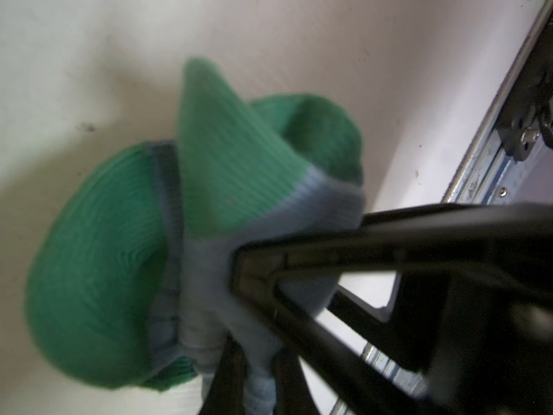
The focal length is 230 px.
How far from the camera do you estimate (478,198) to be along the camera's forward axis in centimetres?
22.9

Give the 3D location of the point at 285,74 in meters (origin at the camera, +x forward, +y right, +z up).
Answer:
(0.094, 0.003, 0.050)

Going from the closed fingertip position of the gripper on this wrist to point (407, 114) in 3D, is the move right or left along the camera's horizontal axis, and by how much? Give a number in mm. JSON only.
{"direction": "right", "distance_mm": 86}

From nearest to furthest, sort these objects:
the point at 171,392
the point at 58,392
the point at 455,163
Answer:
the point at 58,392 → the point at 171,392 → the point at 455,163

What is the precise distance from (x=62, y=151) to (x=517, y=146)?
0.319 m

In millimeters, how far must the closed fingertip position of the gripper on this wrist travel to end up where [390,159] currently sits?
122

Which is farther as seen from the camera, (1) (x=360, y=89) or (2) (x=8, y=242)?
(1) (x=360, y=89)

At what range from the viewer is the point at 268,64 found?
89 millimetres

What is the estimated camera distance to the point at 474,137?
19.8 cm

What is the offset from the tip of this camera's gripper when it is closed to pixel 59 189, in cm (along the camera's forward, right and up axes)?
(-2.9, -5.8, 5.6)

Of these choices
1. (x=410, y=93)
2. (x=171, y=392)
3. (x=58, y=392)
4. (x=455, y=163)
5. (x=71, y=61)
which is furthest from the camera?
(x=455, y=163)

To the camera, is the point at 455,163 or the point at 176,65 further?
the point at 455,163

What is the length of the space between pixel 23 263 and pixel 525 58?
334 millimetres

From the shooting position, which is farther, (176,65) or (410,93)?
(410,93)

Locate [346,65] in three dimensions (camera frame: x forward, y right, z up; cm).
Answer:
(11.0, 3.2, 6.2)

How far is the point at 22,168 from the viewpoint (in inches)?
2.33

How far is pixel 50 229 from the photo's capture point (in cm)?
6.6

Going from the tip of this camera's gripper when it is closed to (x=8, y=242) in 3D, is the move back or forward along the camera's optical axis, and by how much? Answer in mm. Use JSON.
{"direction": "back", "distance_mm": 32}

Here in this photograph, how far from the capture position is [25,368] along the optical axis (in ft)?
0.242

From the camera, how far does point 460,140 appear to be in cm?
18.6

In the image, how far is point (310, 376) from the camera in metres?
0.170

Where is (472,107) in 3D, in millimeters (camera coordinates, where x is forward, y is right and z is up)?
(181, 143, 69)

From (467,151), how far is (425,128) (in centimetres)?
7.1

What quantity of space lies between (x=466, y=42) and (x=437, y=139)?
56 mm

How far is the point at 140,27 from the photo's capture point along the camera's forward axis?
6.5cm

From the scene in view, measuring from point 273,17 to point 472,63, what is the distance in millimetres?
157

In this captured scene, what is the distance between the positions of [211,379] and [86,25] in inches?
4.58
